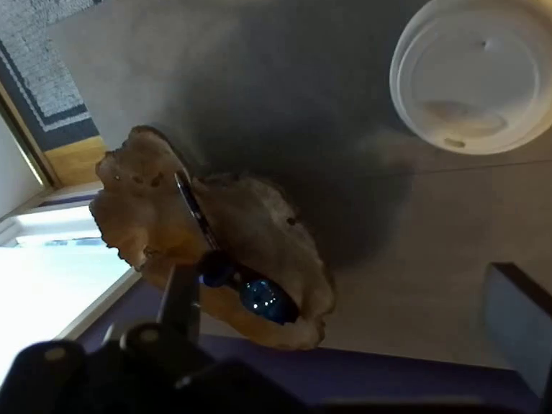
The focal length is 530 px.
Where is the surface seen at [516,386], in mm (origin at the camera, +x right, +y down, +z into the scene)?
(245, 184, 553)

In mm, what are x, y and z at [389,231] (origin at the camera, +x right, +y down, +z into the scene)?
(107, 24, 510)

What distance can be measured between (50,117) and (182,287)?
1949mm

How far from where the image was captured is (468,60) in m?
0.276

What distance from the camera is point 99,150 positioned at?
1.886m

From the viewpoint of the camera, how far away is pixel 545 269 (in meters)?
0.462

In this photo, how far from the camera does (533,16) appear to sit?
0.846 ft

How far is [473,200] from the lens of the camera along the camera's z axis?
453 millimetres

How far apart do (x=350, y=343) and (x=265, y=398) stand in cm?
57.0

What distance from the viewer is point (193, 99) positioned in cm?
52.9

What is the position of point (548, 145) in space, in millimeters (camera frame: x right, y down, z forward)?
(198, -45, 403)

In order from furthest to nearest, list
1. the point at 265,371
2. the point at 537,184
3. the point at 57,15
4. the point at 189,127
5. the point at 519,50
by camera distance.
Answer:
the point at 57,15, the point at 265,371, the point at 189,127, the point at 537,184, the point at 519,50

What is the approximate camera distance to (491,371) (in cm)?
56.9

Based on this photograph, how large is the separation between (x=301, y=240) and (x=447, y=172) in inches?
5.55

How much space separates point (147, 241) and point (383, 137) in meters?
0.311

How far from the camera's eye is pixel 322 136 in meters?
0.485

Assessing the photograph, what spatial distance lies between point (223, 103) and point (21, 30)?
1.514 m

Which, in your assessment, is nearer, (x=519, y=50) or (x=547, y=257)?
(x=519, y=50)

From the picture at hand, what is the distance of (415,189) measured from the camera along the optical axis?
0.471 m

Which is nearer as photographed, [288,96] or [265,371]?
[288,96]

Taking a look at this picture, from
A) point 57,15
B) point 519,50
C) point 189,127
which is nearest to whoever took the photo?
point 519,50

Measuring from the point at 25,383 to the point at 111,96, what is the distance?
528mm

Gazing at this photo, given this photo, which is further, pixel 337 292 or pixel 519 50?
pixel 337 292
